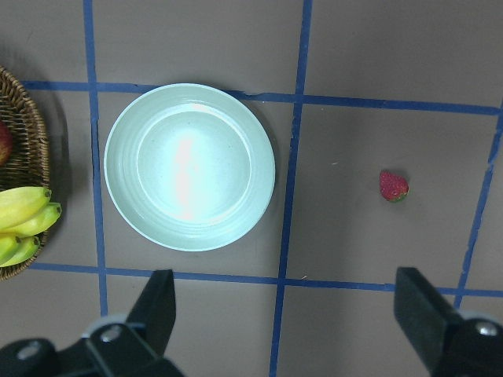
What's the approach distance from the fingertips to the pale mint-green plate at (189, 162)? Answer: 28.2 cm.
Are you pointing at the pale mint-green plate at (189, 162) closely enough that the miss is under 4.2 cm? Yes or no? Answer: No.
